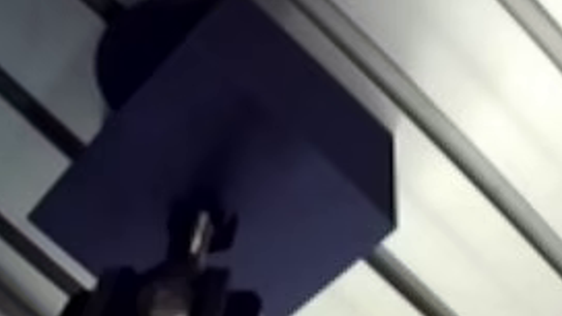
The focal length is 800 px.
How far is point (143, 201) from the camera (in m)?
0.21
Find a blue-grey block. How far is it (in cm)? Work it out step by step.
Pixel: (238, 129)
Endpoints: (116, 111), (394, 224)
Size in the image = √((394 - 116)² + (224 - 111)²) = 300 px
True size ≈ 7.9 cm
Depth = focal length · true size / size in the image = 800 · 7.9 / 300 = 21.1 cm
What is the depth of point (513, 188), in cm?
28.4
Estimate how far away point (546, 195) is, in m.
0.28
